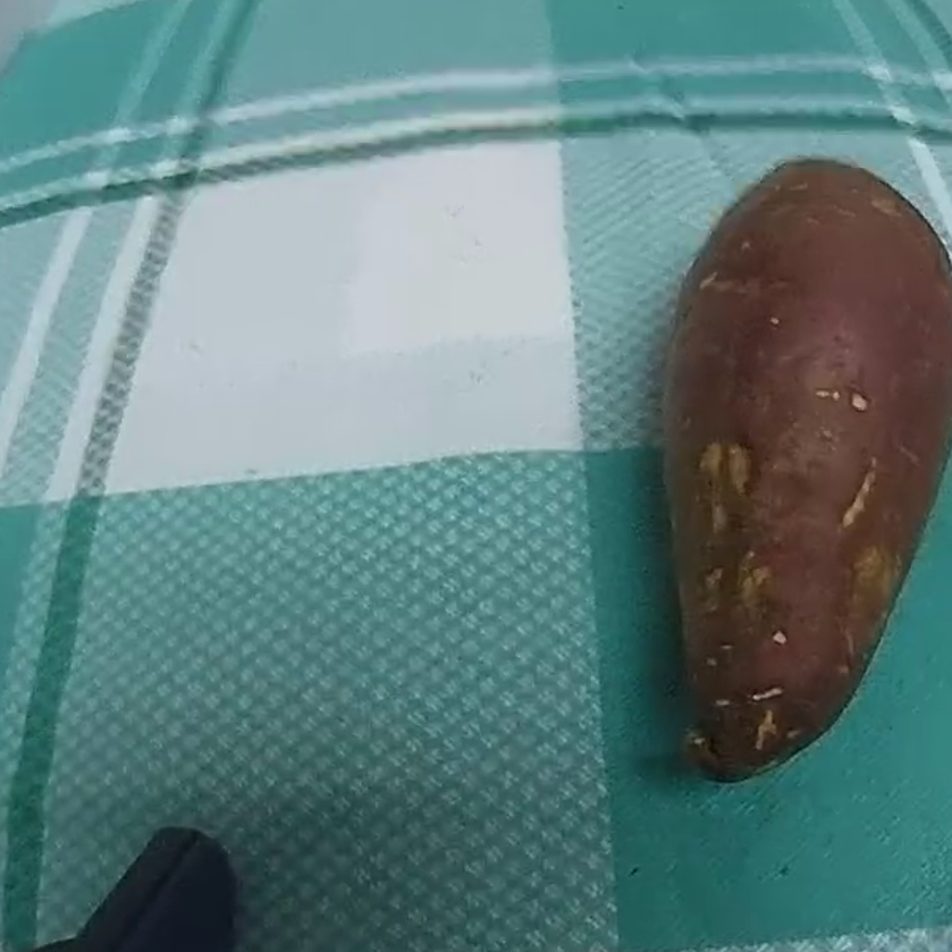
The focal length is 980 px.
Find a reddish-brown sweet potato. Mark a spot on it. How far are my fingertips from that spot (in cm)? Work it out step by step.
Where the fingertips would meet: at (619, 825), depth ≈ 13.1 cm
Reddish-brown sweet potato: at (810, 458), depth ≈ 10.3 cm
Ahead = object depth - fingertip depth = 10.3 - 13.1 = -2.8 cm
Right of the fingertips ≈ 2.0 cm
Down from the fingertips ≈ -4.7 cm
Straight-line distance = sqrt(ahead^2 + right^2 + down^2) = sqrt((-2.8)^2 + 2.0^2 + (-4.7)^2) = 5.8 cm
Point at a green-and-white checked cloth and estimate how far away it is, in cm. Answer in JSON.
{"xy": [350, 632], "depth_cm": 12.2}
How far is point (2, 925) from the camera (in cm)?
10.0
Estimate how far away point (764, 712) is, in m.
0.100
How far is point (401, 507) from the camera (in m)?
0.131
